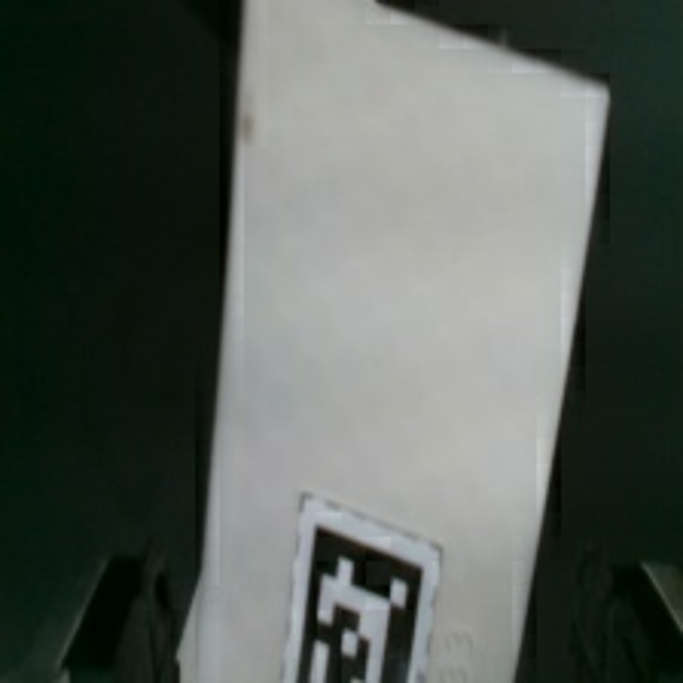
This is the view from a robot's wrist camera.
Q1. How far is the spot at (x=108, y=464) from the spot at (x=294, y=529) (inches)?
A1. Approximately 8.2 in.

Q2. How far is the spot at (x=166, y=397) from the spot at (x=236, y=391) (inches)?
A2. Approximately 7.3 in.

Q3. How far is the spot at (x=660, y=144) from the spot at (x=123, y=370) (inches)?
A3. Approximately 10.7 in.

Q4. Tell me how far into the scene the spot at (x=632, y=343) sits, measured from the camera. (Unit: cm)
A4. Approximately 23.5 cm.

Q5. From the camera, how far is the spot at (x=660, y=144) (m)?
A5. Approximately 0.228 m.

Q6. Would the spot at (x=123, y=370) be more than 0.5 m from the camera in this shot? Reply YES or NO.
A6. NO.

